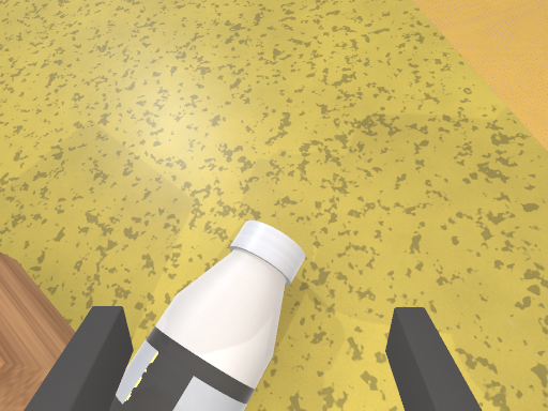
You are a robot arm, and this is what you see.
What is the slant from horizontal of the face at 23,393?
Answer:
Approx. 90°.
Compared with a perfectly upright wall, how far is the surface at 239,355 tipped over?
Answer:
Approx. 46°.
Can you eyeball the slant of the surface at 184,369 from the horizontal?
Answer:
Approx. 9°.
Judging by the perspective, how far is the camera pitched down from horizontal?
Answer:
Approx. 61°.
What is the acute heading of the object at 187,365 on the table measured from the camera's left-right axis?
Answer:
Approx. 60°.
